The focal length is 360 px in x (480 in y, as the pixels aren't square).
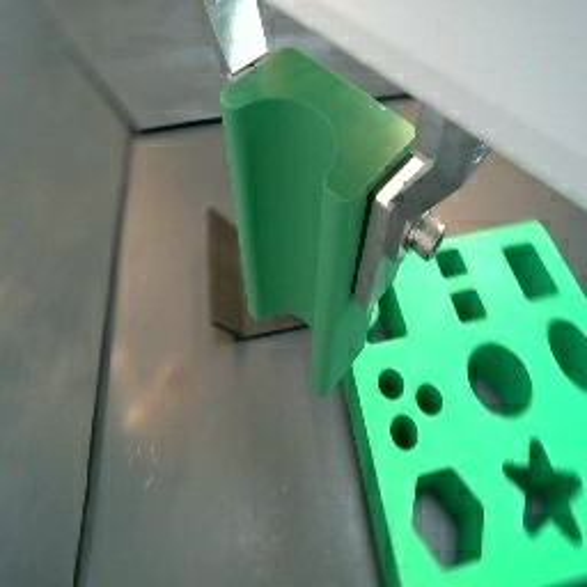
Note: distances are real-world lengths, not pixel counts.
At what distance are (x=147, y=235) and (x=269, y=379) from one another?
0.216 m

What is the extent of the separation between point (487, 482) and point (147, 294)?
0.355m

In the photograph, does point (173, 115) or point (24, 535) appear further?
point (173, 115)

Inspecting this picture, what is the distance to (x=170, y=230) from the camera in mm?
450

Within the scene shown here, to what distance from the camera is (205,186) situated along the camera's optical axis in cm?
48.2

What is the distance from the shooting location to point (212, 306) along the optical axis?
354 mm

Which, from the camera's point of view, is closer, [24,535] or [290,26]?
[24,535]

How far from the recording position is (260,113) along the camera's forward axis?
0.135m

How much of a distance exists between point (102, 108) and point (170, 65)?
0.117 m

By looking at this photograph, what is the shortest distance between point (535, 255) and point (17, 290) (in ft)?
1.652

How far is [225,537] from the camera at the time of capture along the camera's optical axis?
0.298 meters

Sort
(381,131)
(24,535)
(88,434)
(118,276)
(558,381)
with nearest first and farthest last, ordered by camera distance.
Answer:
(381,131)
(24,535)
(558,381)
(88,434)
(118,276)

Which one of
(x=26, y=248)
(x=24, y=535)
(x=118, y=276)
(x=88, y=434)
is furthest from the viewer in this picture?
(x=118, y=276)

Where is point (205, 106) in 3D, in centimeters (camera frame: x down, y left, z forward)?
(-21.2, 12.2, 53.5)

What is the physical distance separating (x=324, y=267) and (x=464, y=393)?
21.7cm

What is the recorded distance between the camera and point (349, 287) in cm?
14.6

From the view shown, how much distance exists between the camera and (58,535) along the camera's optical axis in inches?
11.16

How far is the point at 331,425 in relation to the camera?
337 millimetres

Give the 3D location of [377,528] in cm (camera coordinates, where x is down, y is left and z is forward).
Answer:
(13.9, -7.2, 28.3)

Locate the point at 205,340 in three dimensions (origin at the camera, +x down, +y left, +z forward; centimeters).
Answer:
(3.5, 8.6, 38.0)

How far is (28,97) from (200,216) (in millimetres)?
221

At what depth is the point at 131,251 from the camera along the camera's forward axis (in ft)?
1.435
